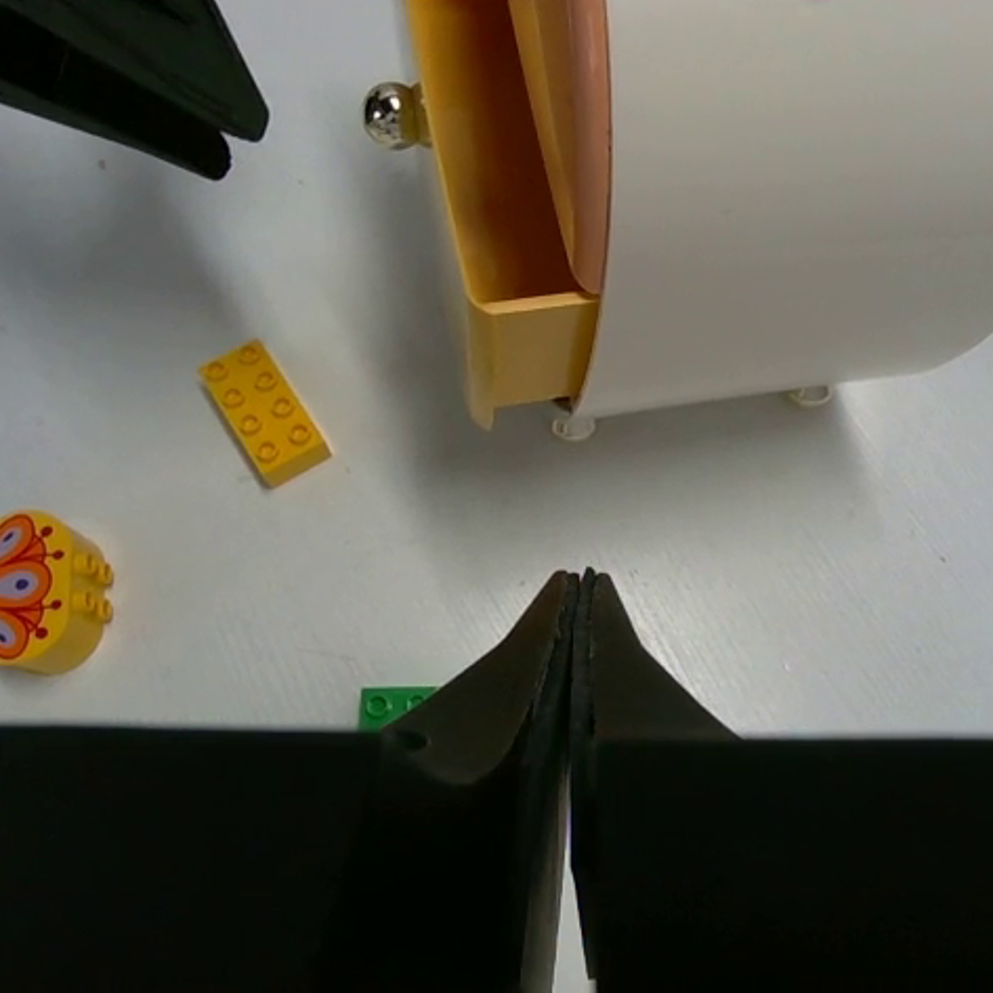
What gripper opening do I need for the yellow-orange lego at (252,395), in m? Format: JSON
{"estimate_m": 0.031}
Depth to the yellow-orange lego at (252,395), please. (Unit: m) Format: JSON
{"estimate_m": 0.377}
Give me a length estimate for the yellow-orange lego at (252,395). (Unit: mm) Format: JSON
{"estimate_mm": 67}
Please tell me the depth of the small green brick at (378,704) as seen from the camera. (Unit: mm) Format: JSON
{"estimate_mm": 339}
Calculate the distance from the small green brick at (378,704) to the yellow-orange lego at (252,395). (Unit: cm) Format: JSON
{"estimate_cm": 15.5}
